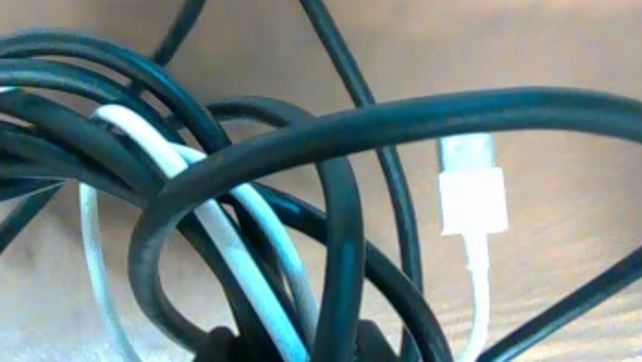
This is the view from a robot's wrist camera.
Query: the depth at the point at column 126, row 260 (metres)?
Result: 0.234 m
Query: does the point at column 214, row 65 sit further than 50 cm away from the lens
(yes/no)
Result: no
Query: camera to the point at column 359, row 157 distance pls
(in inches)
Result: 10.5 in
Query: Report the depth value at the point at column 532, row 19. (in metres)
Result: 0.301 m
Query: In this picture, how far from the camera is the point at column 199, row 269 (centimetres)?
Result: 24.3 cm
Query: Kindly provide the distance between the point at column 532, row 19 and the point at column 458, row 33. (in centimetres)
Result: 4.3 cm
